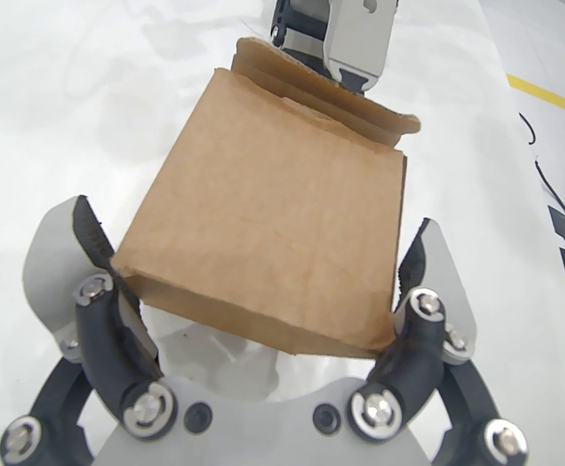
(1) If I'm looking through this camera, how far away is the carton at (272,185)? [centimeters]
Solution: 9.6 centimeters.
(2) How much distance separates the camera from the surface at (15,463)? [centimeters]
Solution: 5.7 centimeters.
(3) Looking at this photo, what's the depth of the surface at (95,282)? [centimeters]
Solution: 7.8 centimeters.
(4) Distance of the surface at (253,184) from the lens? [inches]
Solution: 3.7 inches.
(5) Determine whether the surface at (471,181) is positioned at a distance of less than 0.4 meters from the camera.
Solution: Yes.
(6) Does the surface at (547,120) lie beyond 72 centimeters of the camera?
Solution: Yes.
